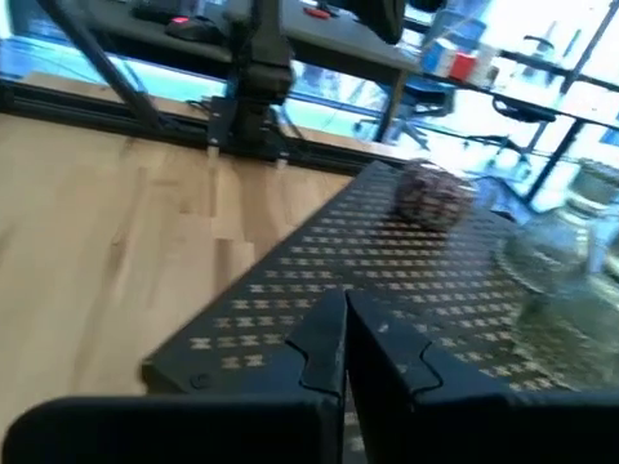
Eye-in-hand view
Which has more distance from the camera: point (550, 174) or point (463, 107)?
Point (463, 107)
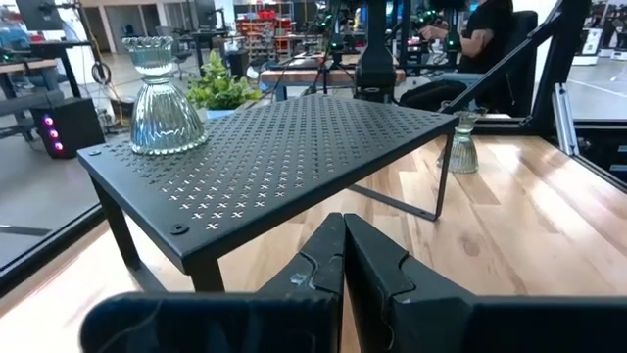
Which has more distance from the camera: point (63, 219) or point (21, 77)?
Point (21, 77)
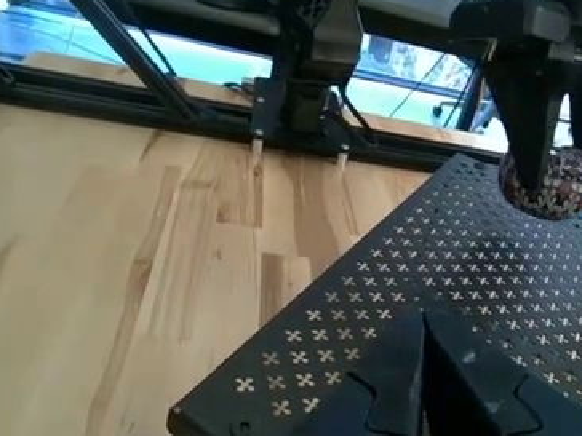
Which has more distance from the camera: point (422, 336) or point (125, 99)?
Point (125, 99)
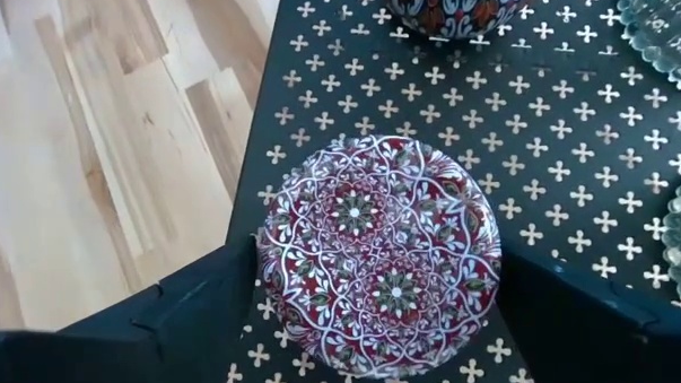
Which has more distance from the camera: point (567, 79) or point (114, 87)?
Point (114, 87)
